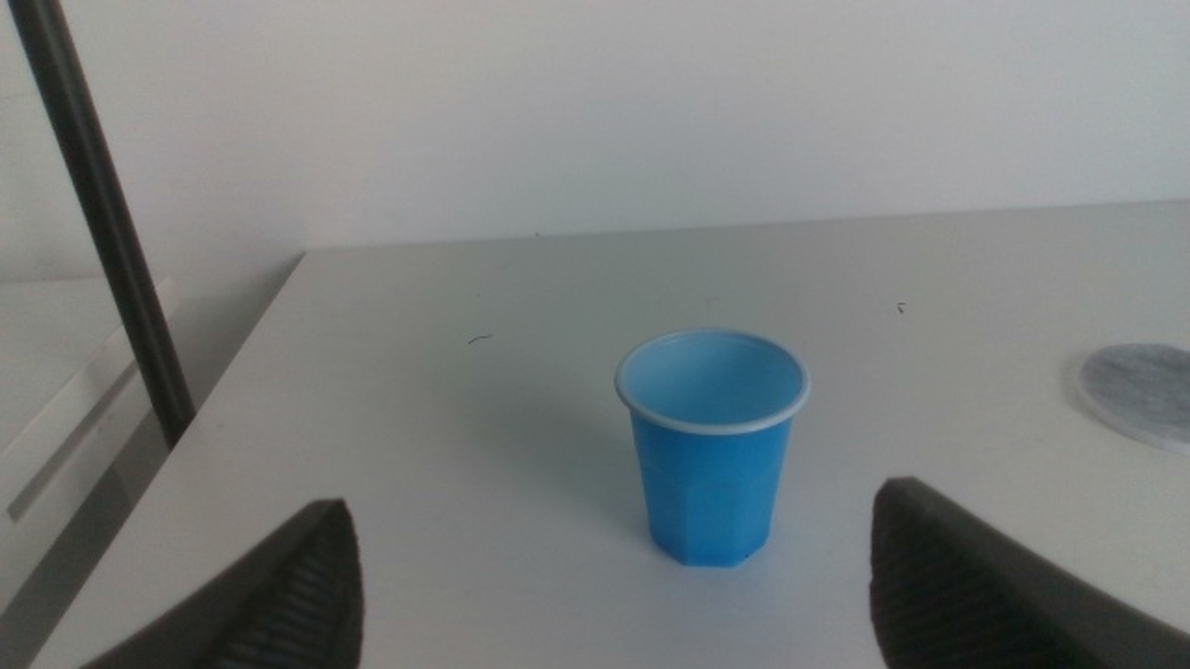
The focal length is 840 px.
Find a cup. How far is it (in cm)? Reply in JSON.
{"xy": [713, 456], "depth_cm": 30.1}
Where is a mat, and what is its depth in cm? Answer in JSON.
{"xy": [1137, 394], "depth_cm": 42.1}
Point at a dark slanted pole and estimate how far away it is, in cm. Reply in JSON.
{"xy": [103, 222], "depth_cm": 40.7}
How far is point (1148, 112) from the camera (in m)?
0.611
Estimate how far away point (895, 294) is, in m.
0.544
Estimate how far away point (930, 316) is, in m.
0.514
